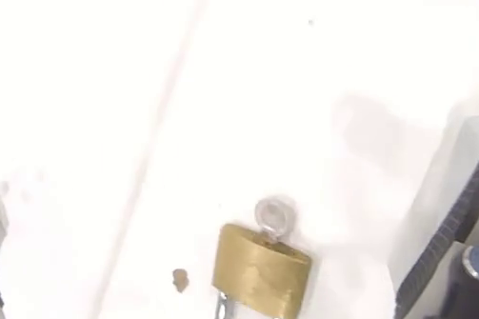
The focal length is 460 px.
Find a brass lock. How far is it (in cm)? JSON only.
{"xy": [256, 269], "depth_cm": 21.0}
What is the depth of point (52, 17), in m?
0.280
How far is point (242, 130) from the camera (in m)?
0.217
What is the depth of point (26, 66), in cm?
29.8
